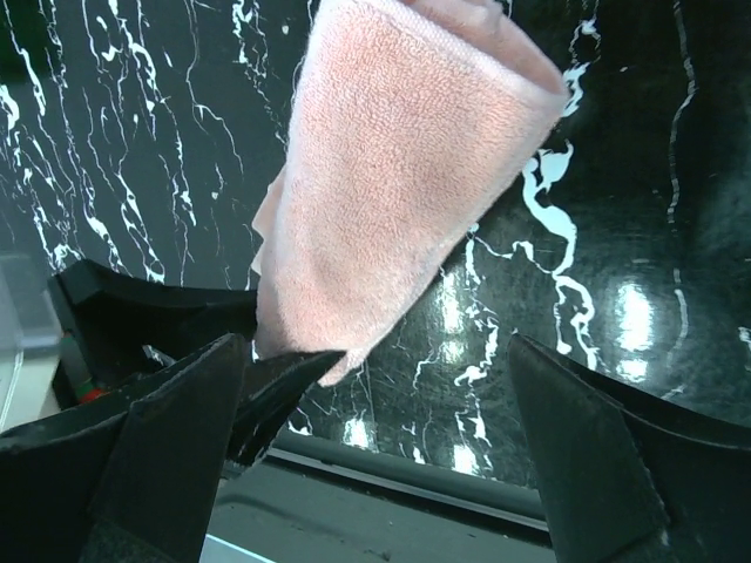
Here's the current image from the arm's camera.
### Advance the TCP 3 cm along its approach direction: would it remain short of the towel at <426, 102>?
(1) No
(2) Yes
(2)

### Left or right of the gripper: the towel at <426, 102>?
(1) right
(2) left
(1)

